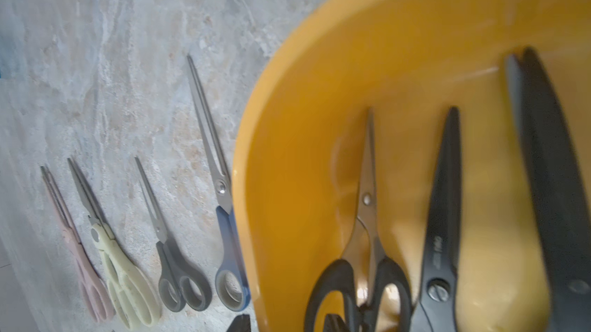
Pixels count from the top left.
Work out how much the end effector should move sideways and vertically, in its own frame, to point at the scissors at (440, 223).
Right 69 millimeters; up 24 millimeters.
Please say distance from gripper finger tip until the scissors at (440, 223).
Roughly 79 millimeters.
